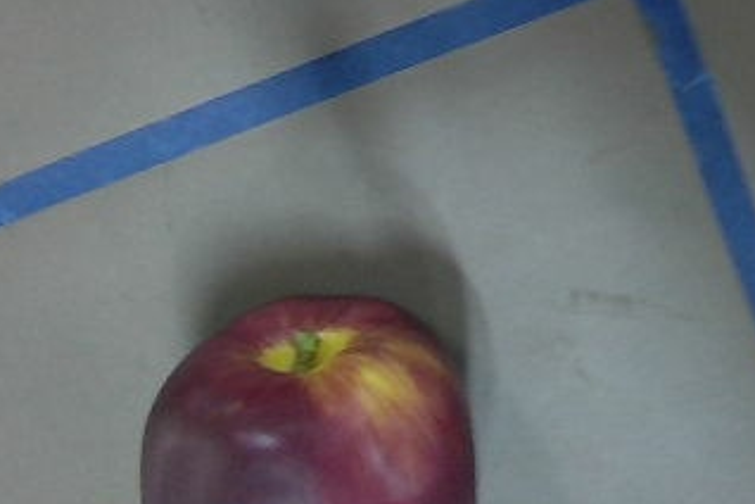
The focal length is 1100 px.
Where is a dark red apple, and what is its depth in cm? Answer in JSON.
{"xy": [307, 448], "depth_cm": 22.2}
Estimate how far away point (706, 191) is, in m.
0.26
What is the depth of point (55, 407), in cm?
28.1
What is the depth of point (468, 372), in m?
0.27
